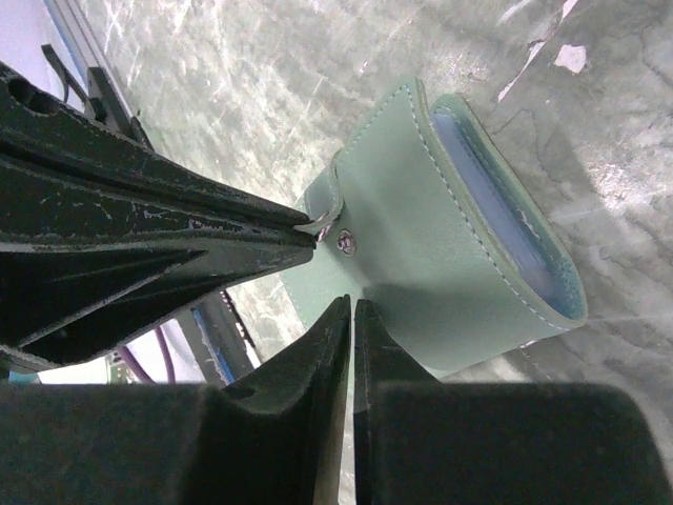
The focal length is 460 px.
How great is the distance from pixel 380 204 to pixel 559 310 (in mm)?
54

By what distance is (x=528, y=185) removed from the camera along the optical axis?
12.0cm

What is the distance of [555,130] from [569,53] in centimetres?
1.8

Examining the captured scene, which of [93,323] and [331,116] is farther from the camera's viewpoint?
[331,116]

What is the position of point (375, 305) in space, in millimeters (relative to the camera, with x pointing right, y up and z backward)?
(13, -17, -144)

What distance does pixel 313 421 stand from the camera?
2.62 inches

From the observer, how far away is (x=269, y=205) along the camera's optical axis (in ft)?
0.442

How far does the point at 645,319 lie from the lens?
0.104 m

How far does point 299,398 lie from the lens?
0.226 ft

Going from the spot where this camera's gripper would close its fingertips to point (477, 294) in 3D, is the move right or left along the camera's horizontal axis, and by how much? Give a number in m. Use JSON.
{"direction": "right", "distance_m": 0.029}

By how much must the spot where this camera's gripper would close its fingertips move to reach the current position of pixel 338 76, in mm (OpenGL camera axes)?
(-5, 84, -22)

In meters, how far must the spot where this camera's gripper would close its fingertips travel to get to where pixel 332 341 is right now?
0.045

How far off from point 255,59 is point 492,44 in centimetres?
13.0

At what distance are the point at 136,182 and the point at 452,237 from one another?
0.075 meters

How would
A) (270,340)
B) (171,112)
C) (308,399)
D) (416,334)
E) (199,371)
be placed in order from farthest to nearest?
(199,371), (171,112), (270,340), (416,334), (308,399)

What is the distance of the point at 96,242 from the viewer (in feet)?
0.323

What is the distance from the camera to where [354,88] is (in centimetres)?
16.6

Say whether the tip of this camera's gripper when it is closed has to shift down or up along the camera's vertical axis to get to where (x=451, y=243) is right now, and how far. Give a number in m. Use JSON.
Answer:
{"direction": "up", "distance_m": 0.020}

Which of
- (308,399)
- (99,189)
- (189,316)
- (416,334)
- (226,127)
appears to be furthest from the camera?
(189,316)

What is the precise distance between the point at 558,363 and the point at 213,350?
0.966 feet

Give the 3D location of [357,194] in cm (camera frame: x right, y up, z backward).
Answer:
(0.6, 1.7, -13.4)

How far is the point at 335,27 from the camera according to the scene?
165 millimetres

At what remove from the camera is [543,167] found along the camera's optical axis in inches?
4.54

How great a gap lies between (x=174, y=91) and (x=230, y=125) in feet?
0.266

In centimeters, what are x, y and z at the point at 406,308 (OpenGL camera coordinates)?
(2.1, -1.6, -13.3)

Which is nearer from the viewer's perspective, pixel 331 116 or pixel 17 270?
pixel 17 270
